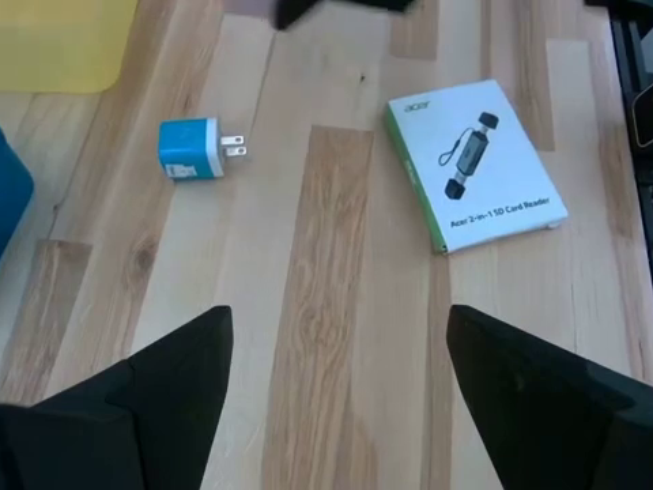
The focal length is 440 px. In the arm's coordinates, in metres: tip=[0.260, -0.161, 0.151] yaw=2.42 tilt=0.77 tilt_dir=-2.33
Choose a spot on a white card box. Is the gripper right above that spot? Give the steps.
White card box: pixel (474, 162)
Where the gripper would land: (311, 394)
Offset right in the picture ≈ 0.111 m
Offset up in the picture ≈ 0.148 m
Picture right, in the arm's axes = (cos(yaw), sin(yaw)) = (cos(2.42), sin(2.42)) = (-0.751, 0.661)
Picture up, in the arm's axes = (-sin(yaw), cos(yaw)) = (-0.661, -0.751)
Move = offset right × picture right + offset up × picture up = 0.111 × (-0.751, 0.661) + 0.148 × (-0.661, -0.751) = (-0.181, -0.038) m
Goal = tip + move = (0.260, -0.161) + (-0.181, -0.038) = (0.079, -0.199) m
Distance to move = √((-0.181)² + (-0.038)²) = 0.185 m
Lined up (within 0.02 m)? 0.185 ≥ 0.02, so no
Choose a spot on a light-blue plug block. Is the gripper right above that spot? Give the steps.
Light-blue plug block: pixel (189, 147)
Where the gripper would land: (311, 394)
Offset right in the picture ≈ -0.079 m
Offset up in the picture ≈ 0.147 m
Picture right, in the arm's axes = (cos(yaw), sin(yaw)) = (cos(2.42), sin(2.42)) = (-0.751, 0.661)
Picture up, in the arm's axes = (-sin(yaw), cos(yaw)) = (-0.661, -0.751)
Move = offset right × picture right + offset up × picture up = -0.079 × (-0.751, 0.661) + 0.147 × (-0.661, -0.751) = (-0.038, -0.163) m
Goal = tip + move = (0.260, -0.161) + (-0.038, -0.163) = (0.222, -0.324) m
Distance to move = √((-0.038)² + (-0.163)²) = 0.167 m
Lined up (within 0.02 m)? 0.167 ≥ 0.02, so no
